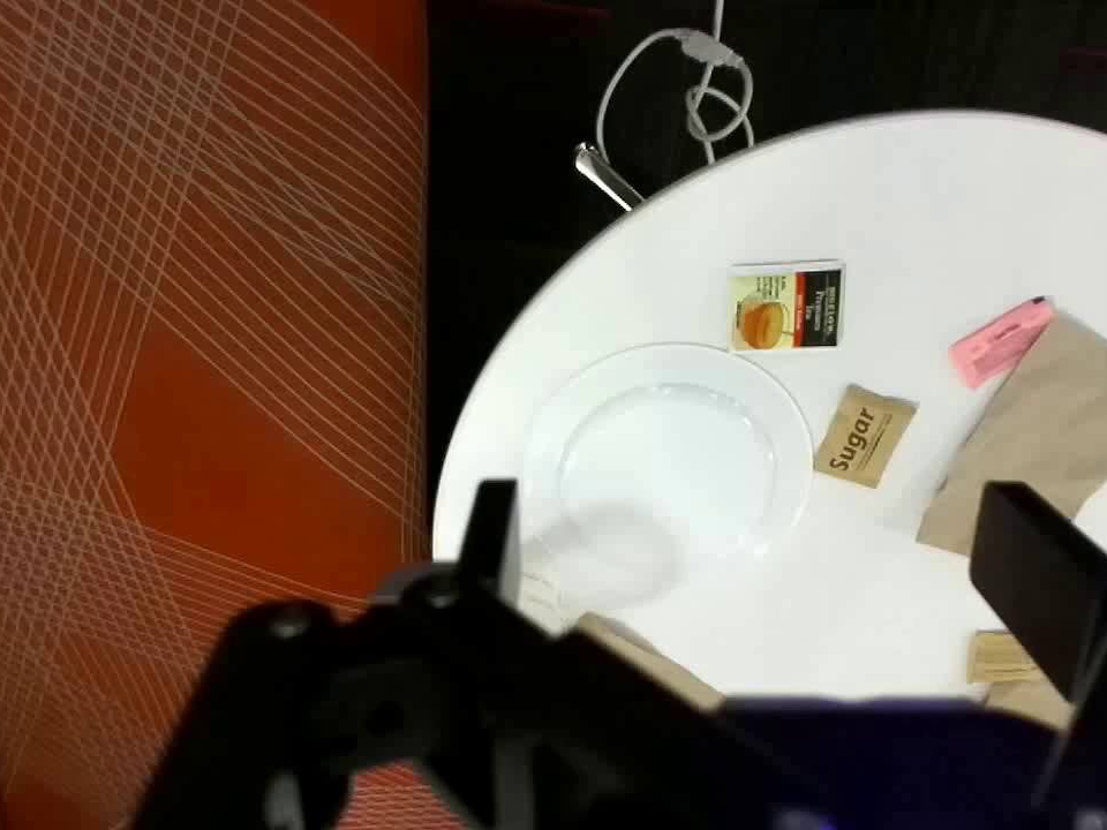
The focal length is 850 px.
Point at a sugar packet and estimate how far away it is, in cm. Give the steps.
Position in the image: (864, 437)
Endpoints: (845, 480), (882, 395)
Apparent span = √((882 − 845)² + (480 − 395)²) = 93 px
Physical span ≈ 6.0 cm
Distance from the camera = focal length × physical span / apparent span = 850 × 6.0 / 93 = 54.8 cm
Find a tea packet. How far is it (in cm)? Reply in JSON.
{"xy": [787, 306], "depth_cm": 49.6}
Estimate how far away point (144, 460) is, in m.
0.82
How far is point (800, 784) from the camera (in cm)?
7.3
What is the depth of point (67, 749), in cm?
99.3
